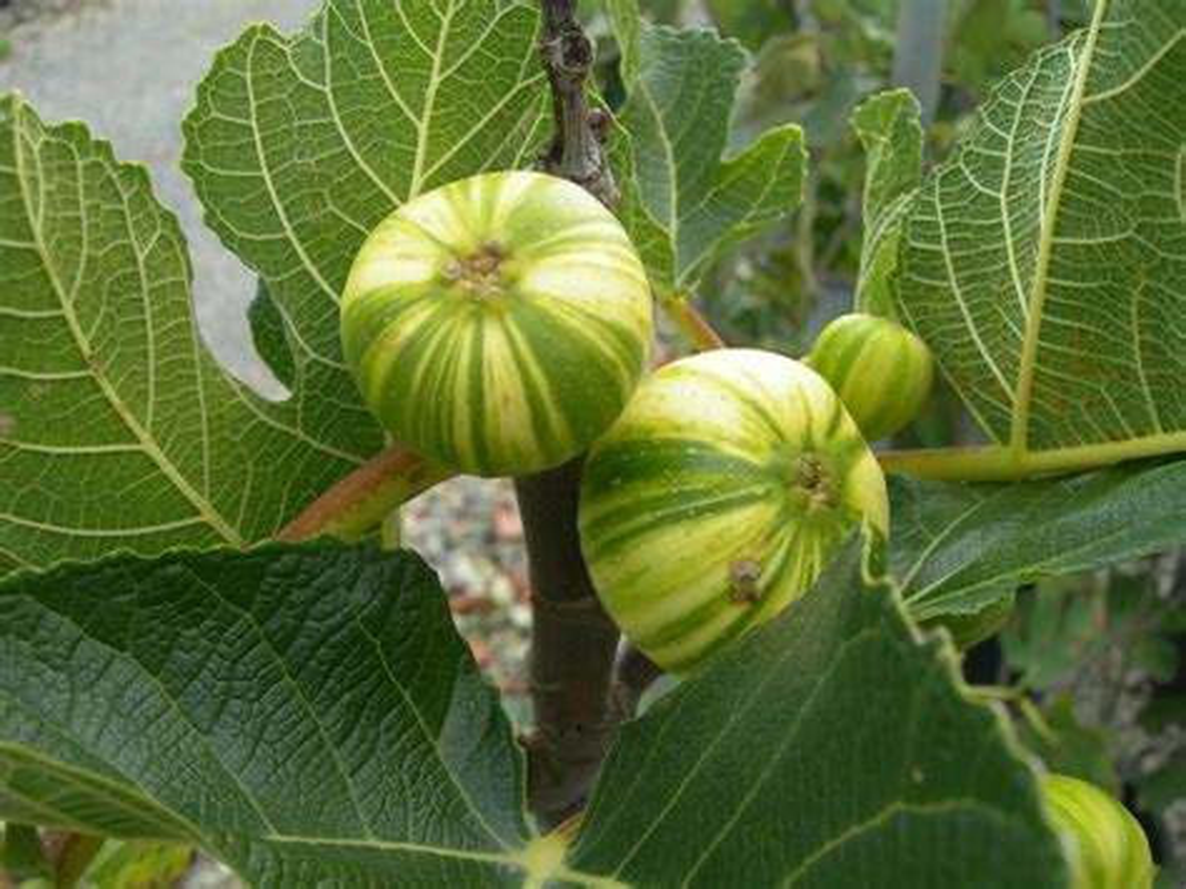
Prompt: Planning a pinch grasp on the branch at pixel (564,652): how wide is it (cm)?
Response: 1.3 cm

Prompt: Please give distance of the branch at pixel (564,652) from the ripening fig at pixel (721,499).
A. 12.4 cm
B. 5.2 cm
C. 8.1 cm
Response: B

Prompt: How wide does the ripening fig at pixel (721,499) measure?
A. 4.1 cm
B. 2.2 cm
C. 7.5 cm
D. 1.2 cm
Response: A

